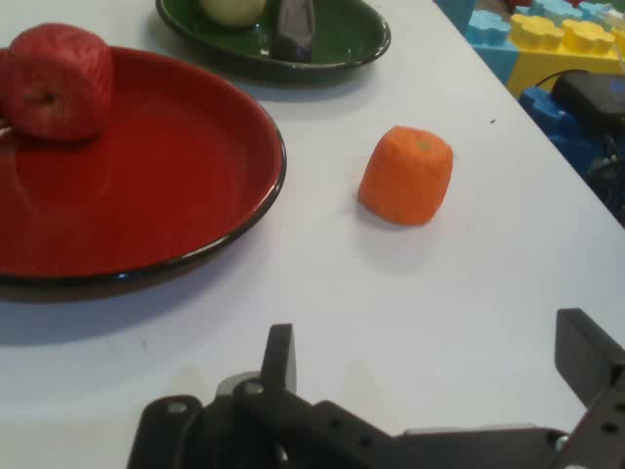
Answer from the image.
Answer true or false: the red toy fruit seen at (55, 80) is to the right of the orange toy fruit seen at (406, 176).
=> False.
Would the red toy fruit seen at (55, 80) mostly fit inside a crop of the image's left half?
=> Yes.
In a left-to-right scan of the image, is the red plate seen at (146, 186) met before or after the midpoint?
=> Before.
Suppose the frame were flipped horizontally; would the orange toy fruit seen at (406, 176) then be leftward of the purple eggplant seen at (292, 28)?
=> Yes.
